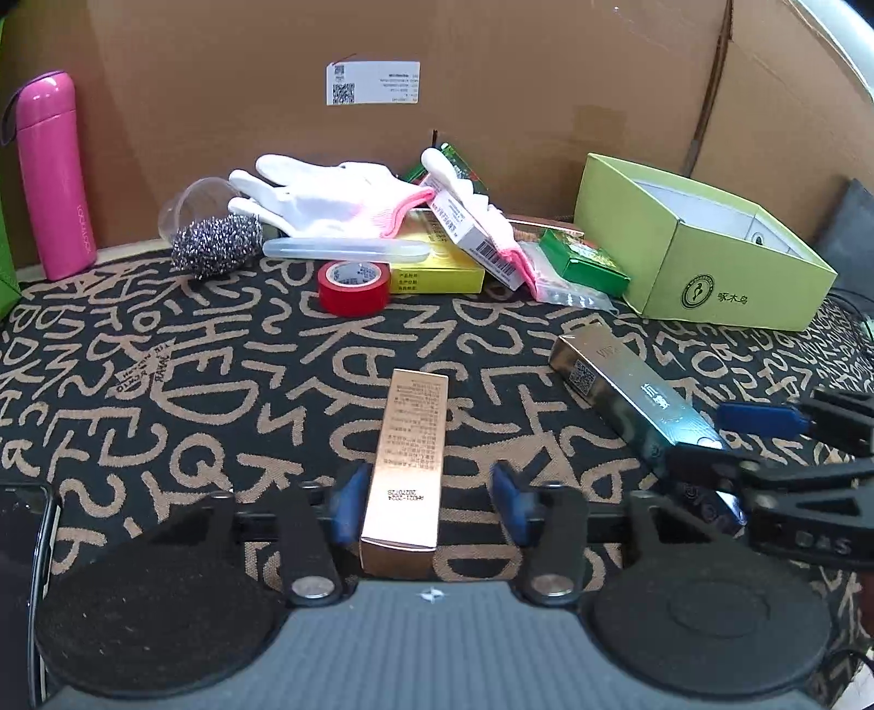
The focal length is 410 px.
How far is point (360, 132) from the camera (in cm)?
30.9
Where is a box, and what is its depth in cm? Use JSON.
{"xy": [402, 516], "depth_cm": 12.2}
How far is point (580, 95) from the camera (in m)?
0.318
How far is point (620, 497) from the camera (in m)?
0.169
